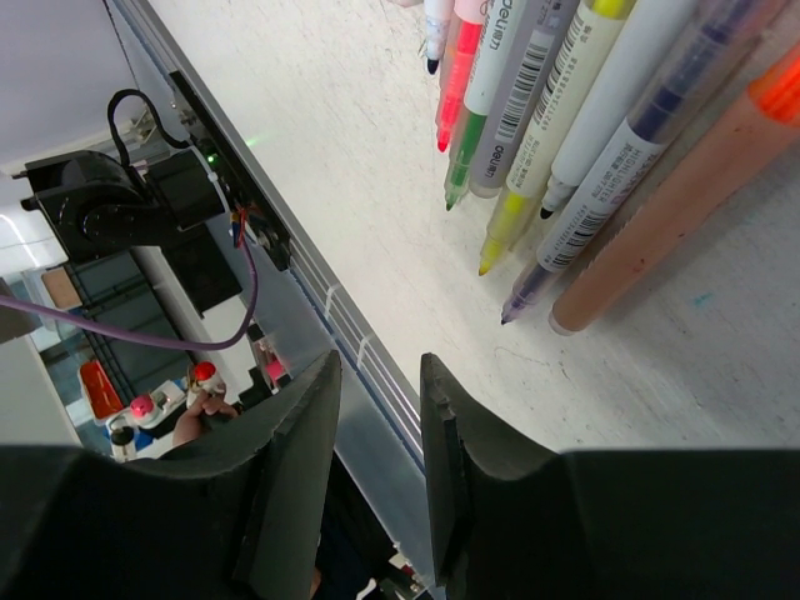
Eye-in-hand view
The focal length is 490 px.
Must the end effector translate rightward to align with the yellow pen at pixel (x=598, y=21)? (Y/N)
Y.
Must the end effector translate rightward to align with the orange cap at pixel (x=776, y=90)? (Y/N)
Y.
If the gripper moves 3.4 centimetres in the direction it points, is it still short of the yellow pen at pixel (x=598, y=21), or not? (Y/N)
N.
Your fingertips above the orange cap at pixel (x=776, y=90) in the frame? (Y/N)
N.
